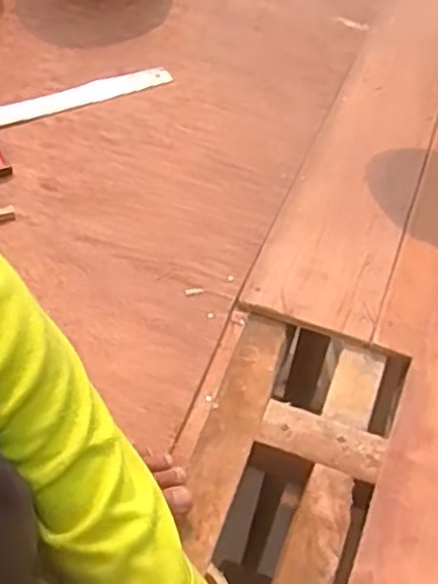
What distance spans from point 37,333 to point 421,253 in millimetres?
593

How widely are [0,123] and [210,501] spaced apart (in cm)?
58.5

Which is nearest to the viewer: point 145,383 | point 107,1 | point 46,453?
point 46,453

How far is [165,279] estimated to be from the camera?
0.750m

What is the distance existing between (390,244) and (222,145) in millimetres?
259

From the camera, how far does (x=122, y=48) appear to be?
40.74 inches

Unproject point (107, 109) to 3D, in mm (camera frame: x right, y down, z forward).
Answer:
(-156, -252, 931)

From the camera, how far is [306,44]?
41.64 inches

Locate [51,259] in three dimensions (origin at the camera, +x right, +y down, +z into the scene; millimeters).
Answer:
(-191, -37, 749)

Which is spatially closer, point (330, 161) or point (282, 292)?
point (282, 292)

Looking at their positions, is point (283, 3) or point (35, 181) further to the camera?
point (283, 3)

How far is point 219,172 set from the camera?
34.10 inches

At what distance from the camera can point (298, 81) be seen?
39.15 inches

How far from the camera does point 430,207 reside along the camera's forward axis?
32.45 inches

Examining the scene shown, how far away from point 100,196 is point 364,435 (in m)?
0.421

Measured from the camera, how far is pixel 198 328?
0.716m

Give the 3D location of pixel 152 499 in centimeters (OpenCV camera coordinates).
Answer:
(-3.0, 9.4, 29.5)

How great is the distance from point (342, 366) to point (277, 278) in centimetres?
12.4

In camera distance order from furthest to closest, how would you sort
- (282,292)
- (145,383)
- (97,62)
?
(97,62) > (282,292) > (145,383)

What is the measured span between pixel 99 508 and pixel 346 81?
34.38 inches

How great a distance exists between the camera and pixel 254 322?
726mm

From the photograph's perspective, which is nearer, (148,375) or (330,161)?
(148,375)

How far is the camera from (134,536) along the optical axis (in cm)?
27.4
